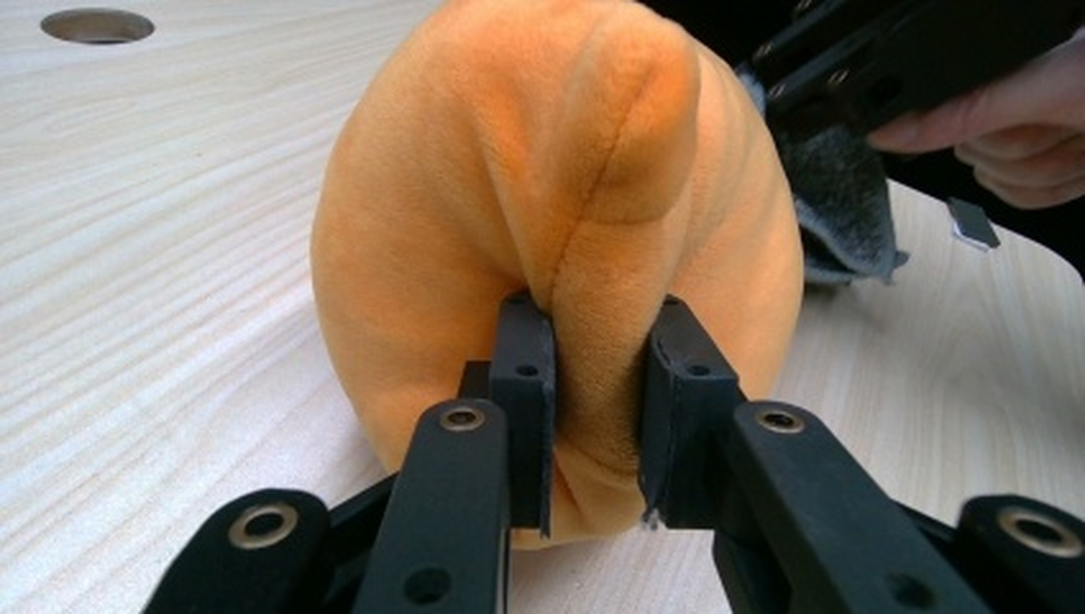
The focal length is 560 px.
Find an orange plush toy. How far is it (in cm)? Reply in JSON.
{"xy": [556, 165], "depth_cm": 7.8}
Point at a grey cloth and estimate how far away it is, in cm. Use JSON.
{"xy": [835, 170], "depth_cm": 20.8}
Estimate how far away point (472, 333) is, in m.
0.098
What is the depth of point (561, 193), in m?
0.079
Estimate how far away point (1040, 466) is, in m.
0.208
